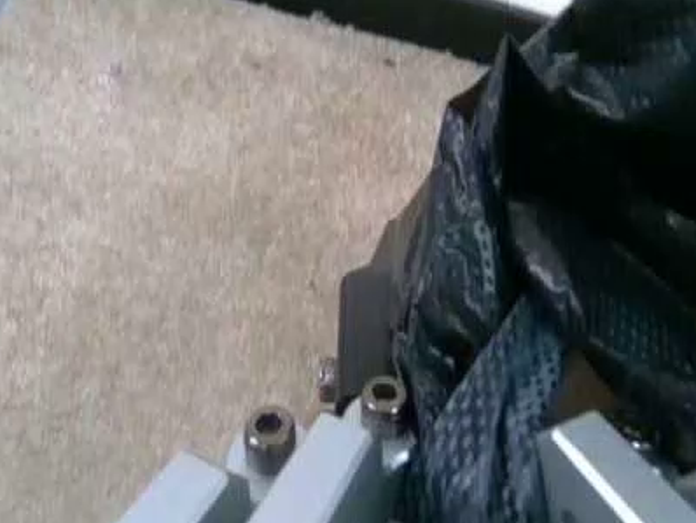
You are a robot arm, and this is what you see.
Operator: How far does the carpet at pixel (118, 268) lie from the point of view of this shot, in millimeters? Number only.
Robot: 367
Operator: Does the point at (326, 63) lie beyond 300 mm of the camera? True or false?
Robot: true
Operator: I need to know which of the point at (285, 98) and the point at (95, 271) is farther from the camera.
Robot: point at (285, 98)
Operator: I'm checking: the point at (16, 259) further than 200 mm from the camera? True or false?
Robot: true
